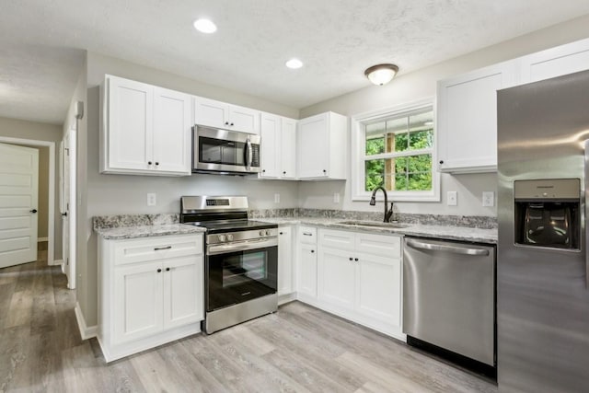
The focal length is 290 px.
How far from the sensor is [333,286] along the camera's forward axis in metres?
2.93

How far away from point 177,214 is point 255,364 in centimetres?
165

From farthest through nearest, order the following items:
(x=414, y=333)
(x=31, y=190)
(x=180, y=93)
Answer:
(x=31, y=190)
(x=180, y=93)
(x=414, y=333)

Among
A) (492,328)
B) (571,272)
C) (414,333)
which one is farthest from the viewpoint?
(414,333)

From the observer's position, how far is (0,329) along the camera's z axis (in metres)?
2.65

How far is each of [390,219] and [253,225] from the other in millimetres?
1453

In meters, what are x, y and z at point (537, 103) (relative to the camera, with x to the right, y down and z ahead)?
(1.35, -0.52, 1.62)

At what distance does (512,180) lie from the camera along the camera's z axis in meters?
1.68

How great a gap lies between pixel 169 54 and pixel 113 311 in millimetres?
2173

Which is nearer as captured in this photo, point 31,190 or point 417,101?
point 417,101

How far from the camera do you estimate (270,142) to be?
138 inches

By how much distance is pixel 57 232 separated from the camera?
16.8 ft

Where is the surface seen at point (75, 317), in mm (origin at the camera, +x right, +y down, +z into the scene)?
(-2206, 1212, 2932)

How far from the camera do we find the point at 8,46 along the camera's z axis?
245 cm

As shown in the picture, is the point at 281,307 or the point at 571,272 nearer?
the point at 571,272

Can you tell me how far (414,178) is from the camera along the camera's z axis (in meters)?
3.12

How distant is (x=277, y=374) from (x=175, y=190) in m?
1.97

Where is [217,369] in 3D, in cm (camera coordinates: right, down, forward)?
(-54, 122, 205)

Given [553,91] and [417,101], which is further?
[417,101]

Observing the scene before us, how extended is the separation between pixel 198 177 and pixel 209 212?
40 centimetres

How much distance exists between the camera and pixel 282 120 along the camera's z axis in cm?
364

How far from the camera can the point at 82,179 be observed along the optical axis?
275 cm

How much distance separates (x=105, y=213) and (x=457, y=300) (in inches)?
115
